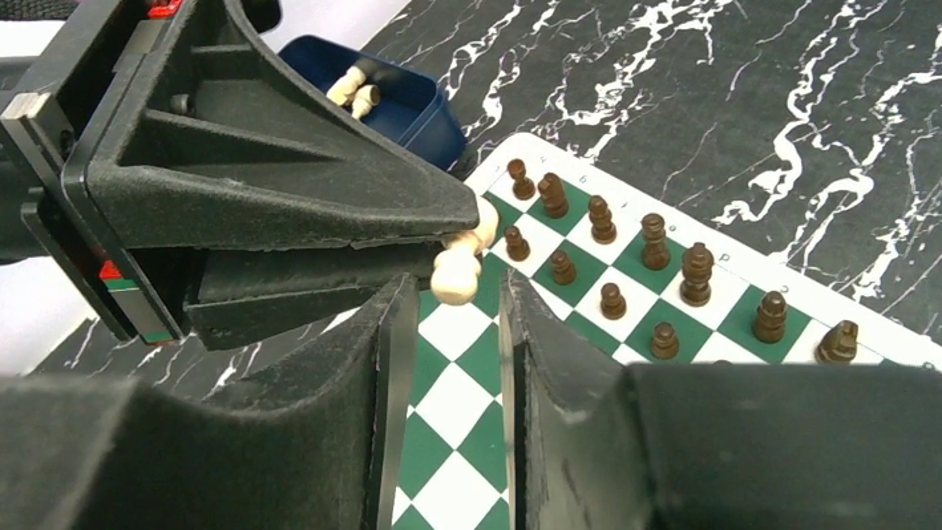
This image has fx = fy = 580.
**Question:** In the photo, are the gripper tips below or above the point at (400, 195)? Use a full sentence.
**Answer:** In the photo, the gripper tips are below the point at (400, 195).

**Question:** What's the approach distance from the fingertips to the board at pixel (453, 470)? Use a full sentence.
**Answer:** Only counting the approach direction, the board at pixel (453, 470) is forward of the fingertip plane by 17 millimetres.

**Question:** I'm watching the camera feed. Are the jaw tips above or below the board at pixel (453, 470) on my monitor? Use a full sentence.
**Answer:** In the image, the jaw tips are above the board at pixel (453, 470).

